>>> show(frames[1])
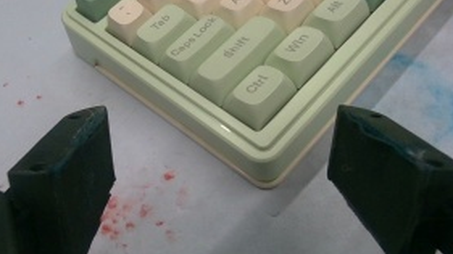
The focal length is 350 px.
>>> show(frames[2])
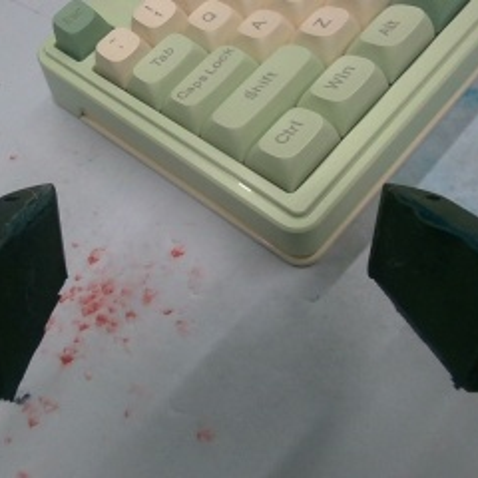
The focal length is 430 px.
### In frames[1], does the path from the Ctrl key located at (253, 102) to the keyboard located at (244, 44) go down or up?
up

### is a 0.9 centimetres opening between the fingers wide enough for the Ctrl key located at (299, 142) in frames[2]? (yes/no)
no

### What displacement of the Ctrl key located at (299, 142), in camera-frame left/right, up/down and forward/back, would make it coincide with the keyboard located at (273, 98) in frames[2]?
left: 0.5 centimetres, then up: 1.5 centimetres, then forward: 0.9 centimetres

